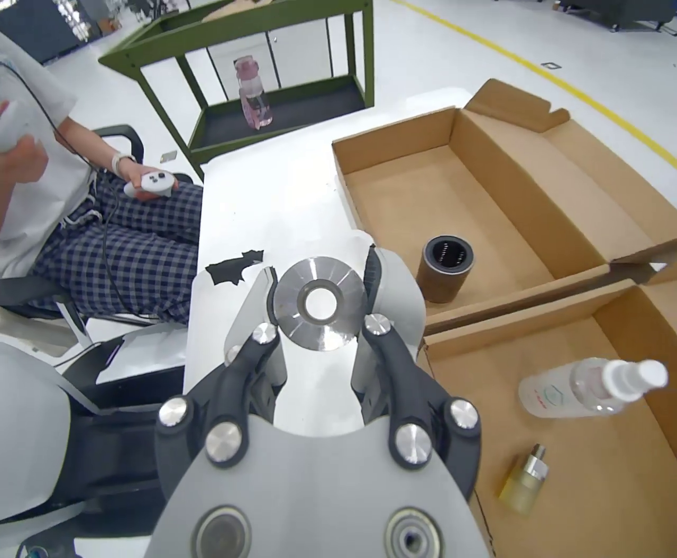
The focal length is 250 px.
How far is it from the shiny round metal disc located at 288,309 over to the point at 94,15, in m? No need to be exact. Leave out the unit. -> 6.70
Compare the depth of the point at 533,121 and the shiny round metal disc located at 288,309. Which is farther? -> point at 533,121
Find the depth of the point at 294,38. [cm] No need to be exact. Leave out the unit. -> 146
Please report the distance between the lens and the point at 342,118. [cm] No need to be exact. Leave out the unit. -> 55
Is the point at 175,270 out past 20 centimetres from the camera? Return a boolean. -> true
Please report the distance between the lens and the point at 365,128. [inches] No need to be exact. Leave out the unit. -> 20
